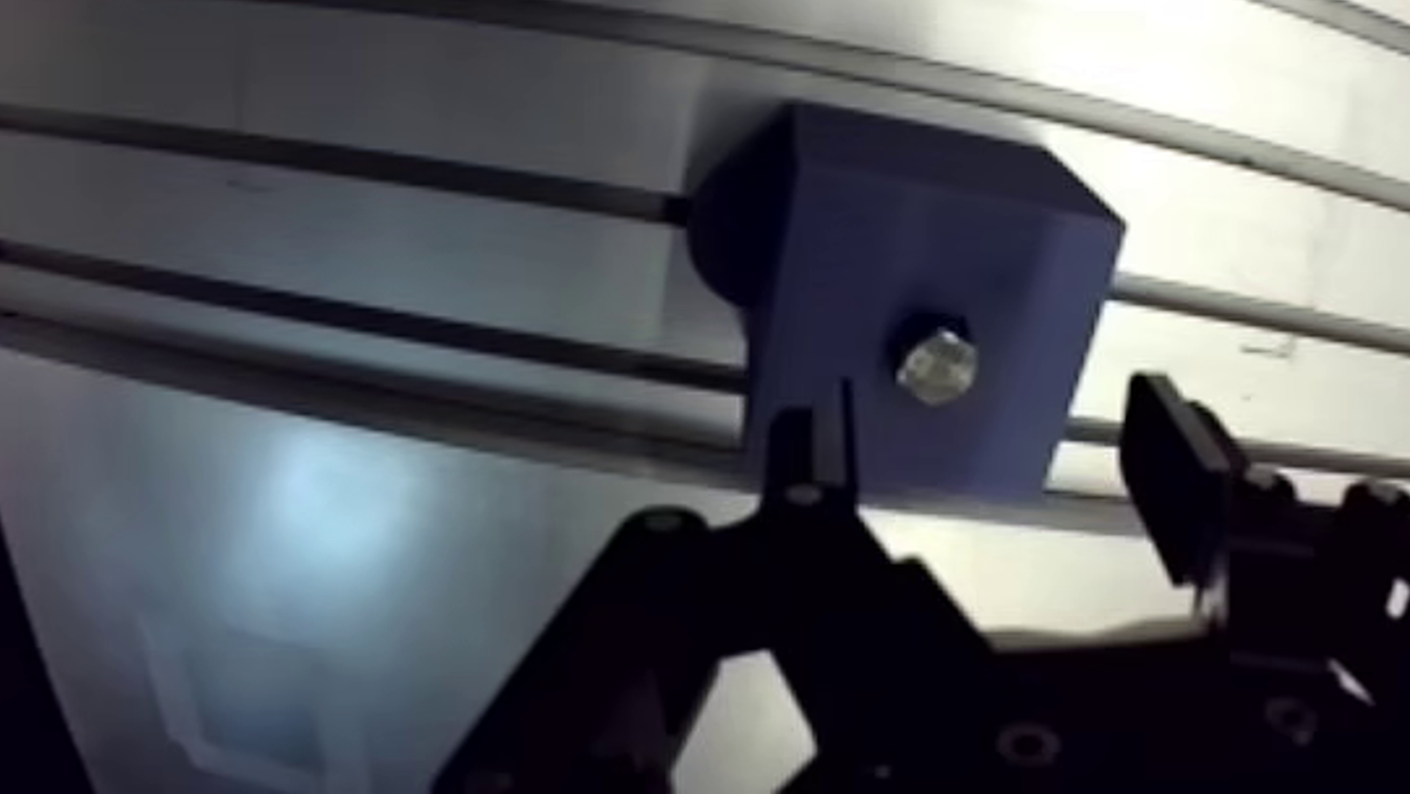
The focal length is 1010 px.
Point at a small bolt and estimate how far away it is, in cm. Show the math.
Location: (936, 372)
Edge pixels: (914, 393), (967, 340)
Apparent size = sqrt((967 - 914)^2 + (393 - 340)^2) = 75 px
Real size: about 1.6 cm
Depth = focal length * real size / apparent size = 1010 * 1.6 / 75 = 21.5 cm
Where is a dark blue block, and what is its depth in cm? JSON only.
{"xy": [886, 228], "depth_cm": 21.1}
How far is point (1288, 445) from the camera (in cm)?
32.7
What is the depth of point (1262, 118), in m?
0.28
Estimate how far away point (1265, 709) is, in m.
0.08
